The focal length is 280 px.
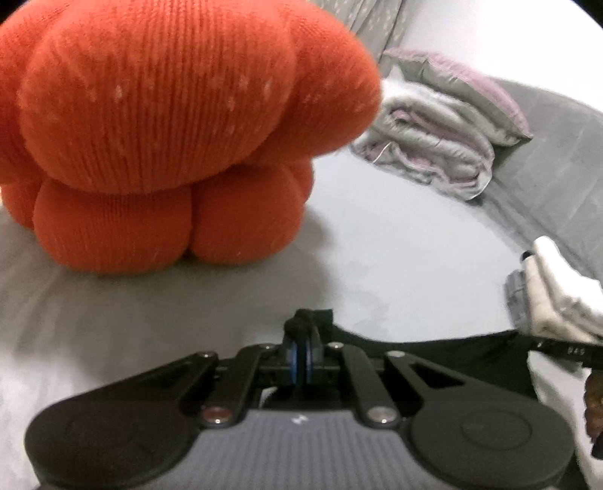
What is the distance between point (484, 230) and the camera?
69.3 cm

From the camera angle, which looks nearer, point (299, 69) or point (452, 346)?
point (299, 69)

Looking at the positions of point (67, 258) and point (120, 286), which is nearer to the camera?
point (67, 258)

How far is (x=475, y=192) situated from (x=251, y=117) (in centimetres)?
97.8

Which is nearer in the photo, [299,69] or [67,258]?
[299,69]

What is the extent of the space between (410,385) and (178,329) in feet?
0.546

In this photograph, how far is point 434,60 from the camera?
2.508 ft

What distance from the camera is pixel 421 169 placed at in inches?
31.28

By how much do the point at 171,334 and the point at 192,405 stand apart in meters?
0.131

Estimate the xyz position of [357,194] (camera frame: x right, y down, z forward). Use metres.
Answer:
(0.111, -0.135, 0.524)

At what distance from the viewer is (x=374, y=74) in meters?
0.147

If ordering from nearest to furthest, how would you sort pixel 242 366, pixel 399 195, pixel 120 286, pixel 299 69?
pixel 242 366
pixel 299 69
pixel 120 286
pixel 399 195

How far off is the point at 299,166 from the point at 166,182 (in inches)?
8.11

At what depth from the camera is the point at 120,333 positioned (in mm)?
165

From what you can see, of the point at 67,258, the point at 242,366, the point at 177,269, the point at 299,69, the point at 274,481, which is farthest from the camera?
the point at 177,269

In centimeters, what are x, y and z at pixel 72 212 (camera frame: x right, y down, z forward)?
(-15.4, -3.6, 14.3)

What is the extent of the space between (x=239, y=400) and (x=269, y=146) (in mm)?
137

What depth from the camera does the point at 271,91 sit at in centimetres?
10.6

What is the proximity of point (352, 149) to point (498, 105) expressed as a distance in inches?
21.93

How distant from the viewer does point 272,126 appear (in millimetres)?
129

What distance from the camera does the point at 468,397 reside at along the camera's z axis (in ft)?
0.200

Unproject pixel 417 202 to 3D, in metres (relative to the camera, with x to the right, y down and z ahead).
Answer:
(0.286, -0.153, 0.636)

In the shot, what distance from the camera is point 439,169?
0.813 m
